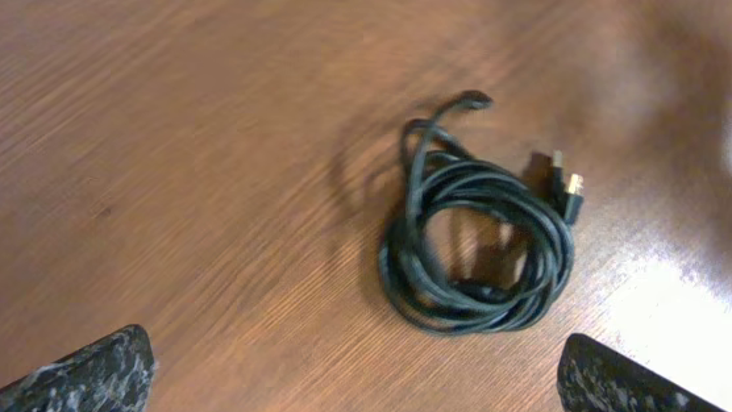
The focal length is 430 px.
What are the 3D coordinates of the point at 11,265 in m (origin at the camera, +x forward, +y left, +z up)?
(0.265, 0.223, -0.037)

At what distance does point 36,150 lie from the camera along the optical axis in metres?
0.273

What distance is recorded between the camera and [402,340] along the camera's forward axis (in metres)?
0.274

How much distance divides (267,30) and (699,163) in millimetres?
314

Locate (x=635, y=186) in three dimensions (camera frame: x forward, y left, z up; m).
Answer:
(0.293, -0.185, 0.014)

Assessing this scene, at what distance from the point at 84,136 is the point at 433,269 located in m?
0.240

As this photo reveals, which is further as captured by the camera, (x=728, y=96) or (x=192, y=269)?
(x=728, y=96)

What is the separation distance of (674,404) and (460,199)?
0.674 feet

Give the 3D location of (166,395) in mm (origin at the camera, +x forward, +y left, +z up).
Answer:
(263, 124, -117)

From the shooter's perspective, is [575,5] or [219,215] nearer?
[219,215]

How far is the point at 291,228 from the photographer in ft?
0.908

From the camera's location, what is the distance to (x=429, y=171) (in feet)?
0.905

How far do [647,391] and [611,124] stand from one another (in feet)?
0.894

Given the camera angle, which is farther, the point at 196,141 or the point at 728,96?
the point at 728,96

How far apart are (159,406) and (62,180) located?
0.511 feet

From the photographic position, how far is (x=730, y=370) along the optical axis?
0.284 meters

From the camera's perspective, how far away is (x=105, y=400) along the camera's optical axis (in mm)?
77

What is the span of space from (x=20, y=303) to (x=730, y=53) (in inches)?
20.11

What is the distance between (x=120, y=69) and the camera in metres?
0.281

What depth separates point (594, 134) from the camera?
0.967 feet

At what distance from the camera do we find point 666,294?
0.287 meters
